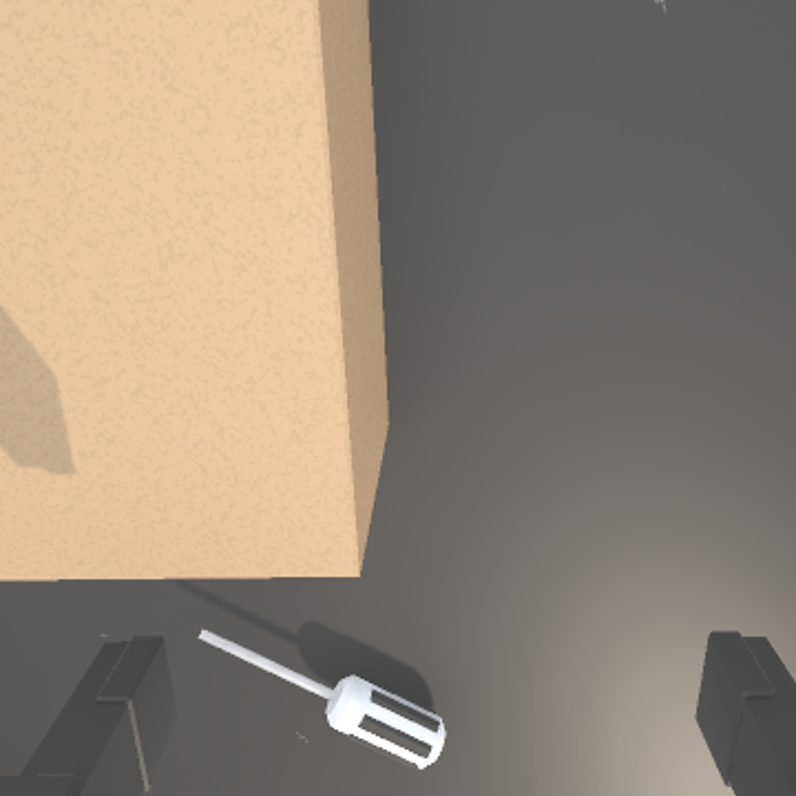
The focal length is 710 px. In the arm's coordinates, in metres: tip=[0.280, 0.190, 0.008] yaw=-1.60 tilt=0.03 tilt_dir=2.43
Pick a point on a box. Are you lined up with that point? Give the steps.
Box: pixel (56, 290)
Where the gripper would land: (441, 439)
Error right in the picture ≈ -0.069 m
Error up in the picture ≈ 0.069 m
Picture right, in the arm's axes = (cos(yaw), sin(yaw)) = (cos(-1.60), sin(-1.60)) = (-0.029, -1.000)
Picture up, in the arm's axes = (-sin(yaw), cos(yaw)) = (1.000, -0.029)
Move = error right * picture right + error up * picture up = -0.069 * (-0.029, -1.000) + 0.069 * (1.000, -0.029) = (0.071, 0.067) m
Goal = tip + move = (0.280, 0.190) + (0.071, 0.067) = (0.351, 0.257) m
Distance to move = sqrt(0.071^2 + 0.067^2) = 0.098 m
Lined up (within 0.02 m)? 0.098 >= 0.02, so no
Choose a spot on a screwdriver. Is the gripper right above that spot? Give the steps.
Screwdriver: pixel (363, 710)
Where the gripper would land: (441, 439)
Error right in the picture ≈ -0.027 m
Error up in the picture ≈ -0.098 m
Picture right, in the arm's axes = (cos(yaw), sin(yaw)) = (cos(-1.60), sin(-1.60)) = (-0.029, -1.000)
Picture up, in the arm's axes = (-sin(yaw), cos(yaw)) = (1.000, -0.029)
Move = error right * picture right + error up * picture up = -0.027 * (-0.029, -1.000) + (-0.098) * (1.000, -0.029) = (-0.097, 0.030) m
Goal = tip + move = (0.280, 0.190) + (-0.097, 0.030) = (0.183, 0.220) m
Distance to move = sqrt((-0.097)^2 + 0.030^2) = 0.102 m
Lined up (within 0.02 m)? 0.102 >= 0.02, so no
